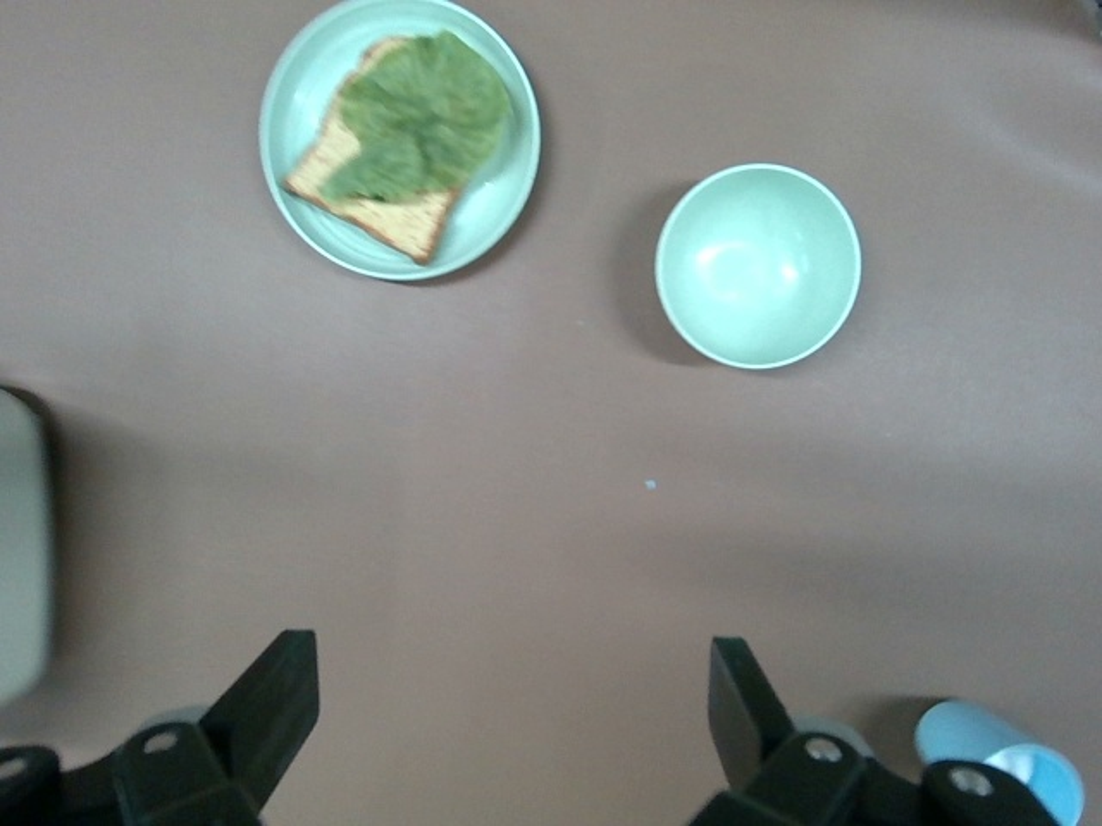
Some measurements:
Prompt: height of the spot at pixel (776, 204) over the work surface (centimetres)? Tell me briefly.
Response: Measured up from the work surface, the spot at pixel (776, 204) is at 2 centimeters.

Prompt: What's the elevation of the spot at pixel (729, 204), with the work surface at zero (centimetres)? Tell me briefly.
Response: Relative to the work surface, the height of the spot at pixel (729, 204) is 2 centimeters.

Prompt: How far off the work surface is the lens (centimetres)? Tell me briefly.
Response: The camera is 51 centimeters above the work surface.

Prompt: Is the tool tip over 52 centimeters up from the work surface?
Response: no

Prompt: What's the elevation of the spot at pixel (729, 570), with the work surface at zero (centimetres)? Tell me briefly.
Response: The spot at pixel (729, 570) is 0 centimeters above the work surface.

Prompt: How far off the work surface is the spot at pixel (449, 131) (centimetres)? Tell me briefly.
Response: The spot at pixel (449, 131) is 3 centimeters above the work surface.

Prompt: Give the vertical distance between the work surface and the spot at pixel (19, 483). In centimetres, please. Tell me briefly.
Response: Relative to the work surface, the height of the spot at pixel (19, 483) is 4 centimeters.

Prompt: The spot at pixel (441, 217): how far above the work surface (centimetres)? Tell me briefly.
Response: Measured up from the work surface, the spot at pixel (441, 217) is at 2 centimeters.

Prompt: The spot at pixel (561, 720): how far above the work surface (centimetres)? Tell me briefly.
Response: The spot at pixel (561, 720) is 0 centimeters above the work surface.

